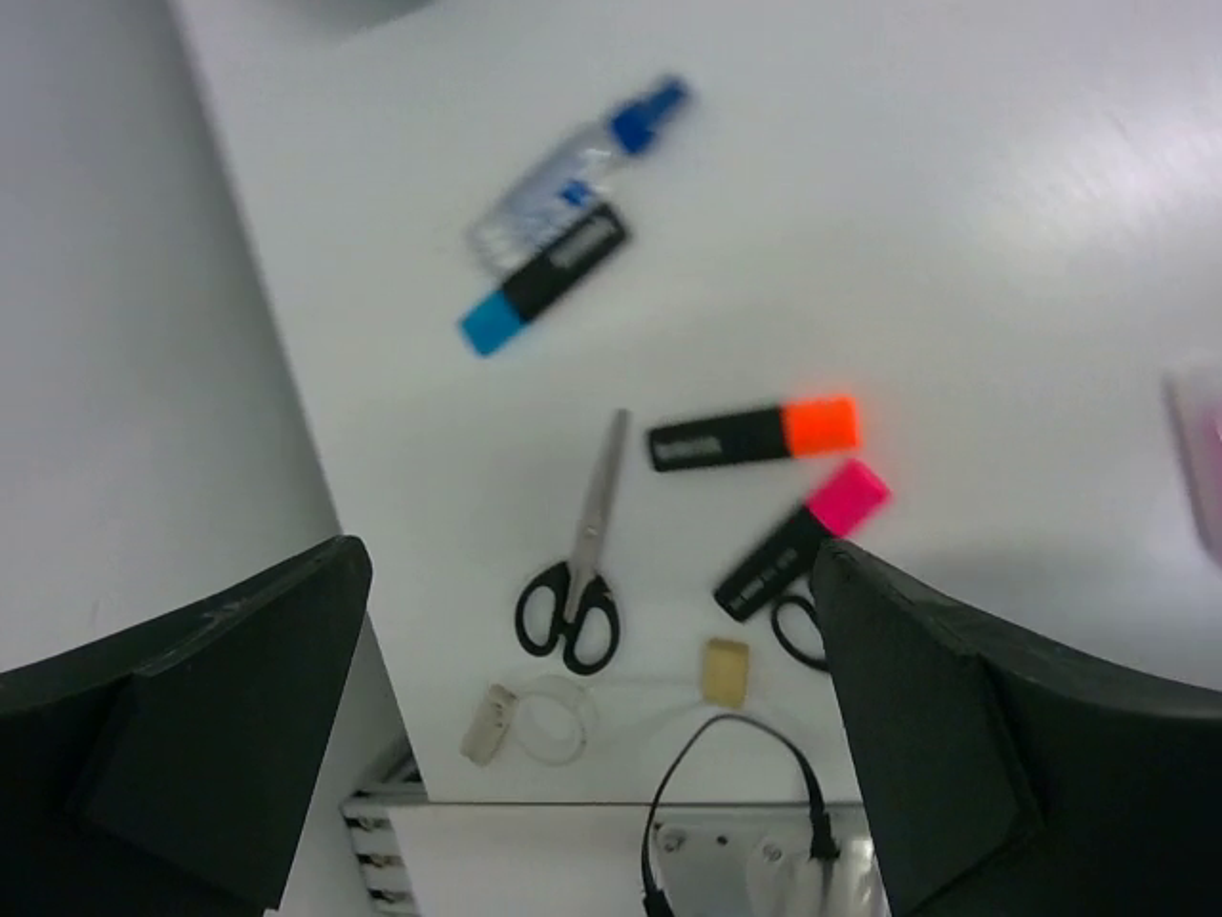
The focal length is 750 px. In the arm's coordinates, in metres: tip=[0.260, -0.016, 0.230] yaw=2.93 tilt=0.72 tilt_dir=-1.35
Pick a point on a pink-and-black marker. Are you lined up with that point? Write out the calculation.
Pink-and-black marker: pixel (854, 491)
Where the gripper would land if lowered straight down: (776, 391)
Offset right in the image ≈ 0.041 m
Offset up in the image ≈ -0.044 m
Image right, in the arm's axes = (cos(yaw), sin(yaw)) = (cos(2.93), sin(2.93)) = (-0.978, 0.210)
Image up, in the arm's axes = (-sin(yaw), cos(yaw)) = (-0.210, -0.978)
Move = offset right × image right + offset up × image up = 0.041 × (-0.978, 0.210) + (-0.044) × (-0.210, -0.978) = (-0.031, 0.052) m
Goal = tip + move = (0.260, -0.016) + (-0.031, 0.052) = (0.229, 0.036) m
Distance to move = √((-0.031)² + 0.052²) = 0.061 m
Lined up (within 0.02 m)? 0.061 ≥ 0.02, so no
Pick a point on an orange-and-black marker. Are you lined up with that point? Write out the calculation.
Orange-and-black marker: pixel (799, 428)
Where the gripper would land if lowered straight down: (776, 391)
Offset right in the image ≈ 0.014 m
Offset up in the image ≈ -0.015 m
Image right, in the arm's axes = (cos(yaw), sin(yaw)) = (cos(2.93), sin(2.93)) = (-0.978, 0.210)
Image up, in the arm's axes = (-sin(yaw), cos(yaw)) = (-0.210, -0.978)
Move = offset right × image right + offset up × image up = 0.014 × (-0.978, 0.210) + (-0.015) × (-0.210, -0.978) = (-0.011, 0.018) m
Goal = tip + move = (0.260, -0.016) + (-0.011, 0.018) = (0.249, 0.002) m
Distance to move = √((-0.011)² + 0.018²) = 0.021 m
Lined up (within 0.02 m)? 0.021 ≥ 0.02, so no
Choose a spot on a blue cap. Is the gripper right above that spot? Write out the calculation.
Blue cap: pixel (638, 119)
Where the gripper would land if lowered straight down: (776, 391)
Offset right in the image ≈ -0.064 m
Offset up in the image ≈ 0.124 m
Image right, in the arm's axes = (cos(yaw), sin(yaw)) = (cos(2.93), sin(2.93)) = (-0.978, 0.210)
Image up, in the arm's axes = (-sin(yaw), cos(yaw)) = (-0.210, -0.978)
Move = offset right × image right + offset up × image up = -0.064 × (-0.978, 0.210) + 0.124 × (-0.210, -0.978) = (0.037, -0.135) m
Goal = tip + move = (0.260, -0.016) + (0.037, -0.135) = (0.297, -0.151) m
Distance to move = √(0.037² + (-0.135)²) = 0.140 m
Lined up (within 0.02 m)? 0.140 ≥ 0.02, so no
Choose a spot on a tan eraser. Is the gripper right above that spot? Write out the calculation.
Tan eraser: pixel (728, 658)
Where the gripper would land if lowered straight down: (776, 391)
Offset right in the image ≈ -0.016 m
Offset up in the image ≈ -0.143 m
Image right, in the arm's axes = (cos(yaw), sin(yaw)) = (cos(2.93), sin(2.93)) = (-0.978, 0.210)
Image up, in the arm's axes = (-sin(yaw), cos(yaw)) = (-0.210, -0.978)
Move = offset right × image right + offset up × image up = -0.016 × (-0.978, 0.210) + (-0.143) × (-0.210, -0.978) = (0.046, 0.136) m
Goal = tip + move = (0.260, -0.016) + (0.046, 0.136) = (0.306, 0.120) m
Distance to move = √(0.046² + 0.136²) = 0.144 m
Lined up (within 0.02 m)? 0.144 ≥ 0.02, so no
